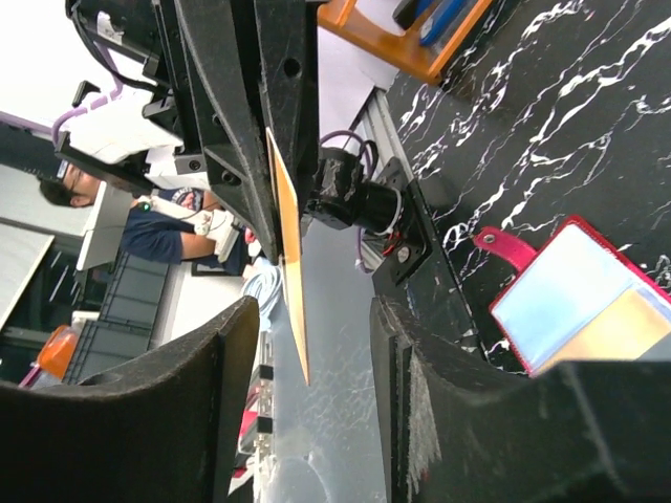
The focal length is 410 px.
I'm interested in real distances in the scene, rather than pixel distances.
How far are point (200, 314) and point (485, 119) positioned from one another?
2.359 meters

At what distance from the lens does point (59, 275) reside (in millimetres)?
2733

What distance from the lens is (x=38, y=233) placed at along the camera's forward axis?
278.5 centimetres

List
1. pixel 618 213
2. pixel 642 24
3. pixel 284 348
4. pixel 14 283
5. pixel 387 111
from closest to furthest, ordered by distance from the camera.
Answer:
pixel 618 213
pixel 642 24
pixel 387 111
pixel 284 348
pixel 14 283

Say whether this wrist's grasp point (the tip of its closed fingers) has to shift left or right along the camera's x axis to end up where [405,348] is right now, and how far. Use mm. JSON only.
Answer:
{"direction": "right", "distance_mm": 24}

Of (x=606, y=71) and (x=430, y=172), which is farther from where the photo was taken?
(x=430, y=172)

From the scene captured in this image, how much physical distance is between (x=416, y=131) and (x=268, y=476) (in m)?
0.613

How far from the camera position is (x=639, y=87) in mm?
292

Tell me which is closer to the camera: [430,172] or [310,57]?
[310,57]

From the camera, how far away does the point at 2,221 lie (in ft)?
8.948

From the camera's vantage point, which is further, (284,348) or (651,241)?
(284,348)

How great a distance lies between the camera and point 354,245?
64.5 centimetres

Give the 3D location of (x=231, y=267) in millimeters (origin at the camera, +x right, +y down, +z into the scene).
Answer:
(-411, 48, 1612)

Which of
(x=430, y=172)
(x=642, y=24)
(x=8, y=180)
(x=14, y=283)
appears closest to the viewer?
(x=642, y=24)

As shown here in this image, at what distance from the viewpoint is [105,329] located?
223.0 cm

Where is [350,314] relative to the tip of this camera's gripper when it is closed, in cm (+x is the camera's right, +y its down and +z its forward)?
(2.9, 6.9, 44.8)

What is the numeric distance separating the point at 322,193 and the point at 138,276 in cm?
241.7

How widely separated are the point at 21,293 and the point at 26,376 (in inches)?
20.39

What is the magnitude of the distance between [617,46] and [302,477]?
24.44 inches

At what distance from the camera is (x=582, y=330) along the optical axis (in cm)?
26.8

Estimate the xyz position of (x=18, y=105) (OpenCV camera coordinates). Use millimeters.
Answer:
(-531, -251, 681)

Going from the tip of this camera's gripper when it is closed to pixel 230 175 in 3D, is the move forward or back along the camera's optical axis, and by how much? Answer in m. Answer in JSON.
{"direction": "forward", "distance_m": 0.062}

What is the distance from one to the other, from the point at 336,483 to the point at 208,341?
488mm

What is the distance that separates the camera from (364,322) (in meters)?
0.553

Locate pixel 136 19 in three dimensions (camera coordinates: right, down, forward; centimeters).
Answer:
(-11.2, -13.2, 22.8)

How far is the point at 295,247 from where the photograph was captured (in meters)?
0.151

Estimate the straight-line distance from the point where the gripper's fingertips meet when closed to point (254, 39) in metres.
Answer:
0.116
